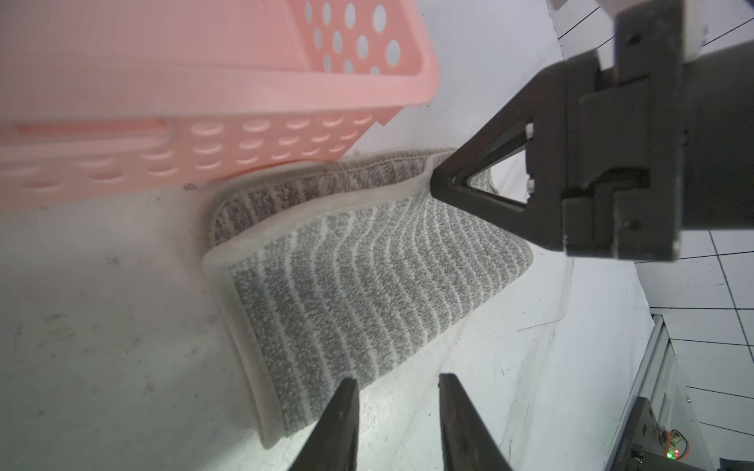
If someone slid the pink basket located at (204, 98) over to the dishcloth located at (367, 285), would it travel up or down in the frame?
Down.
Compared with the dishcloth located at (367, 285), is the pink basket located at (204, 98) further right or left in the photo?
Left.
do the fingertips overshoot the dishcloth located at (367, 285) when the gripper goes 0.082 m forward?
Yes.
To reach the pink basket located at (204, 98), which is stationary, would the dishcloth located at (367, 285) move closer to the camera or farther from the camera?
Closer.
